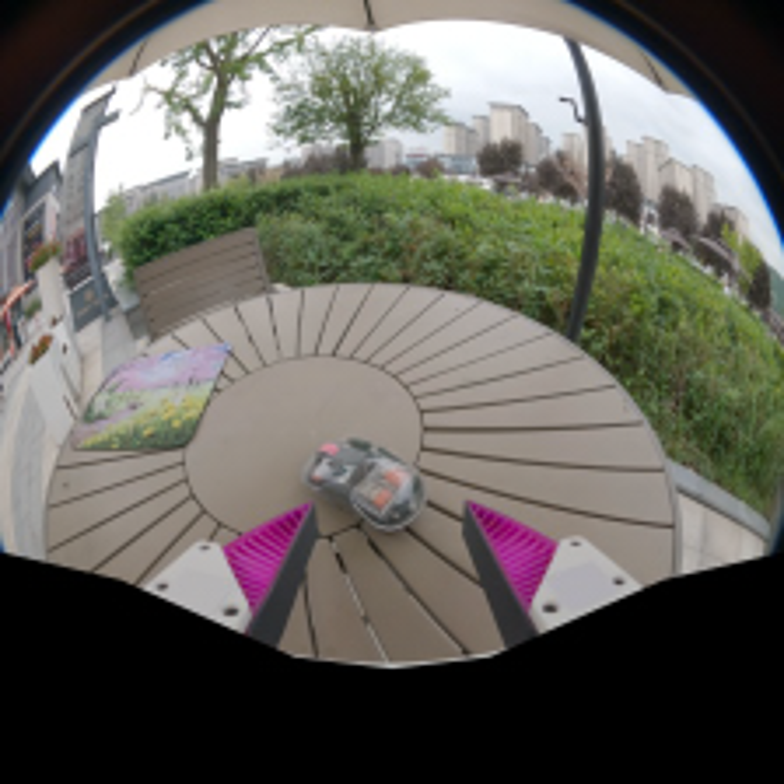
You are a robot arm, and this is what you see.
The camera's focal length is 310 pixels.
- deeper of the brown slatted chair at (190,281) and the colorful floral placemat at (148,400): the brown slatted chair
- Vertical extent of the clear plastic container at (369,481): 33 mm
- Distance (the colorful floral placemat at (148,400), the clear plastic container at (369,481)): 341 mm
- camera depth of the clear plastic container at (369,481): 212 mm
